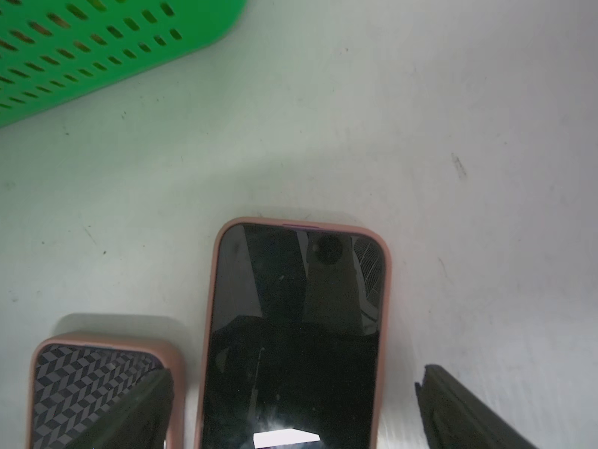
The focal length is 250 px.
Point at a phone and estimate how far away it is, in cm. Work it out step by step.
Location: (291, 385)
Edges: (205, 331), (384, 346)
Apparent span = √((384 − 205)² + (346 − 331)²) = 180 px
True span ≈ 7.6 cm
Distance from the camera = focal length × true span ÷ apparent span = 250 × 7.6 ÷ 180 = 10.6 cm
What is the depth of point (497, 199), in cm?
10.4
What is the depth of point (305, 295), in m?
0.108
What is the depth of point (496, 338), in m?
0.102
